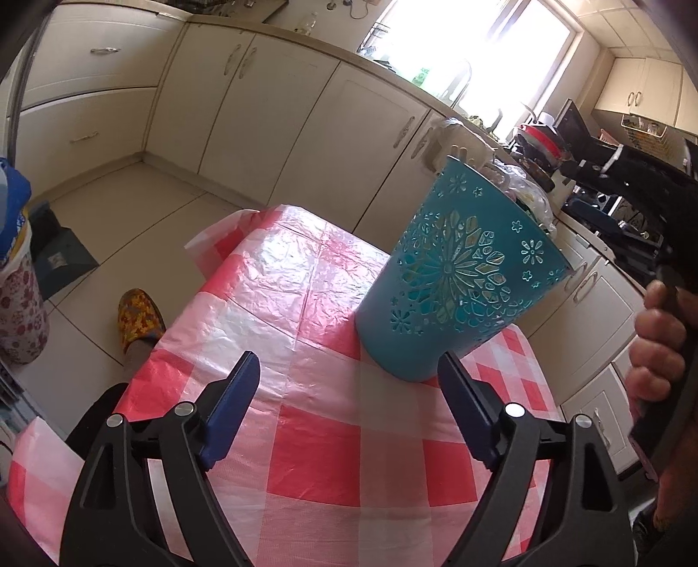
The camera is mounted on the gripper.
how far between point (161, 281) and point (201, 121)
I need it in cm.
around 70.7 centimeters

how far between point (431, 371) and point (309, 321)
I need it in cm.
around 10.9 centimeters

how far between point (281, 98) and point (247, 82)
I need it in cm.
around 16.7 centimeters

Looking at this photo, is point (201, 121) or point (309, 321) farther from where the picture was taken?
point (201, 121)

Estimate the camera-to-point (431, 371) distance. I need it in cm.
around 20.9 centimeters

